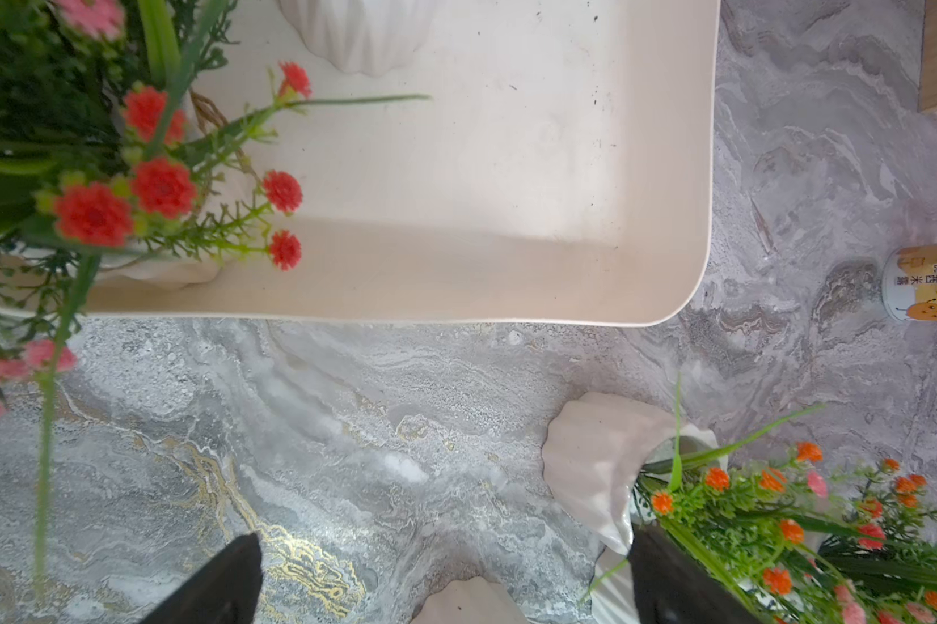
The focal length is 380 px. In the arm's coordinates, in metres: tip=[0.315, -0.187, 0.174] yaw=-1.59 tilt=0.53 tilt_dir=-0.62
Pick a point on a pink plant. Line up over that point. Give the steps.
Pink plant: at (38, 352)
Going straight down, the gripper lands at: (369, 408)
Gap right in the picture ≈ -0.097 m
Gap up in the picture ≈ 0.047 m
Picture right, in the arm's axes = (cos(yaw), sin(yaw)) = (cos(-1.59), sin(-1.59)) = (-0.019, -1.000)
Picture up, in the arm's axes = (-sin(yaw), cos(yaw)) = (1.000, -0.019)
Move = gap right * picture right + gap up * picture up = -0.097 * (-0.019, -1.000) + 0.047 * (1.000, -0.019) = (0.049, 0.096) m
Target = tip + move = (0.315, -0.187) + (0.049, 0.096) = (0.364, -0.091) m
Length of the move = sqrt(0.049^2 + 0.096^2) = 0.108 m
Lined up before moving (within 0.02 m)? 0.108 >= 0.02, so no
